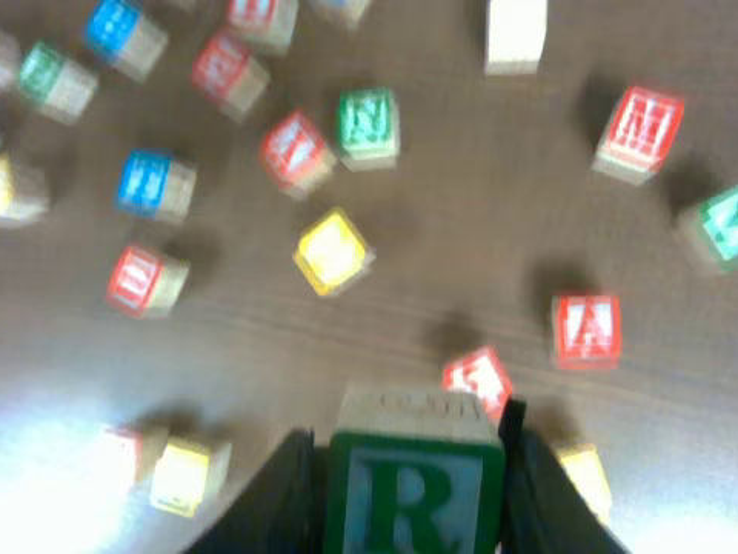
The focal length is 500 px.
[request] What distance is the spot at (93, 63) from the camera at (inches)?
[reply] About 14.5 in.
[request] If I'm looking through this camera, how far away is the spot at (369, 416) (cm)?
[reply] About 8.1 cm.
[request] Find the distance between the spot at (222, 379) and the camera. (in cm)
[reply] About 33.8 cm.
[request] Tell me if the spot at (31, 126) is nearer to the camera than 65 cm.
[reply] Yes.
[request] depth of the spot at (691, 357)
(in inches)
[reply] About 10.8 in.
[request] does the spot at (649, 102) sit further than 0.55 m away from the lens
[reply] No.
